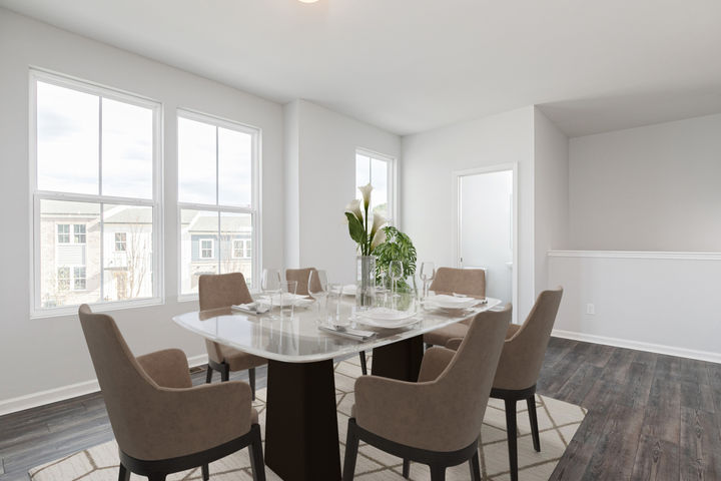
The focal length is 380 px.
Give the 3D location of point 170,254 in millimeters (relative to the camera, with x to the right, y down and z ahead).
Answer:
(-1742, 124, 3486)

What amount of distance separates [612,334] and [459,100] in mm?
3248

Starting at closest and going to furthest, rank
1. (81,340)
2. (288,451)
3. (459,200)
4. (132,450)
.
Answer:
1. (132,450)
2. (288,451)
3. (81,340)
4. (459,200)

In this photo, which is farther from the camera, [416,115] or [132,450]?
[416,115]

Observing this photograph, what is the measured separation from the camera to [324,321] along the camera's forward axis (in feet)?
6.12

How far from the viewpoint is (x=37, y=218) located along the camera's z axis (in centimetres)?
279

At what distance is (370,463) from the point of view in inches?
78.9

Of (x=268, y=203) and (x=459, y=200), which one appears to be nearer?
(x=268, y=203)

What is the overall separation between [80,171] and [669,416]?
4686 millimetres

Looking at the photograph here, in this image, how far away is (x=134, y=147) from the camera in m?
3.32

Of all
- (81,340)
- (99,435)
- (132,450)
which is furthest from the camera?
(81,340)

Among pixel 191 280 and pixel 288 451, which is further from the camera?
pixel 191 280

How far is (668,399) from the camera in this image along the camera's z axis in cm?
288

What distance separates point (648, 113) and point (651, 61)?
1.68 m

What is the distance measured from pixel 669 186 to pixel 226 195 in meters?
5.69

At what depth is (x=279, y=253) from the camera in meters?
4.42

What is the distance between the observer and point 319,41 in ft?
10.0

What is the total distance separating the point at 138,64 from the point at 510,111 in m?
4.03

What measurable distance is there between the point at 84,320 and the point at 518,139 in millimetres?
4648

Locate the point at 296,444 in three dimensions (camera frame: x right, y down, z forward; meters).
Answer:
(-0.28, 0.91, 1.69)

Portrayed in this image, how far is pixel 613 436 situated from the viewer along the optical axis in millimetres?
2307

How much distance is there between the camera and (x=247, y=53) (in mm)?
3244

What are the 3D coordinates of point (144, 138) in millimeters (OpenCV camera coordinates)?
(-1924, -906, 3387)
